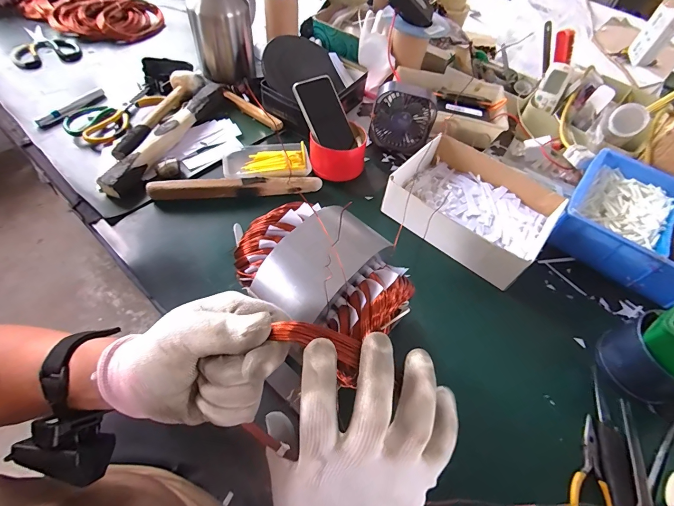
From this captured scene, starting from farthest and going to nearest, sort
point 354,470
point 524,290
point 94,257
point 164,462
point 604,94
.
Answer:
point 94,257, point 604,94, point 524,290, point 164,462, point 354,470

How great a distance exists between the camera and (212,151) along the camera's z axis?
0.65m

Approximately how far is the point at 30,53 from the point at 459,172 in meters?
1.00

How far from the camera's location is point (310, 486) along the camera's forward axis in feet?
0.69

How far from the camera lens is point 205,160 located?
63.6cm

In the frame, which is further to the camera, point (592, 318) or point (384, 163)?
point (384, 163)

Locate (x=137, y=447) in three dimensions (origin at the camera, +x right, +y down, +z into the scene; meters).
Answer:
(-0.279, 0.270, 0.478)

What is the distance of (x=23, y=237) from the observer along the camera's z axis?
139.8 cm

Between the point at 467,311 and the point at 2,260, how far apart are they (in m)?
1.71

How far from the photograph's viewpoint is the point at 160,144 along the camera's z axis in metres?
0.61

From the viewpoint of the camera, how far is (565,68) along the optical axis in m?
0.70

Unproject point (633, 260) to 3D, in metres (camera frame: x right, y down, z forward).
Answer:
(0.452, 0.012, 0.522)

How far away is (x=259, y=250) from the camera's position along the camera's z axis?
332 mm

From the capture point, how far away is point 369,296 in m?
0.30

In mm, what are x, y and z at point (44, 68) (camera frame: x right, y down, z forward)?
(-666, -420, 781)

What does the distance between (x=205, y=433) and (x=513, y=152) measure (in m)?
0.77

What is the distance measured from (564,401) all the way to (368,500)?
1.191 feet

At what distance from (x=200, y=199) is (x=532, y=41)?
0.92 m

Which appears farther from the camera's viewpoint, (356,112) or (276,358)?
(356,112)

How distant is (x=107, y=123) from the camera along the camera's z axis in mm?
656

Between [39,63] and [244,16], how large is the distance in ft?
1.64

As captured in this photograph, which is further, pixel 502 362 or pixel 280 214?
pixel 502 362

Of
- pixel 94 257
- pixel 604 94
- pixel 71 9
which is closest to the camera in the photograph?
pixel 604 94
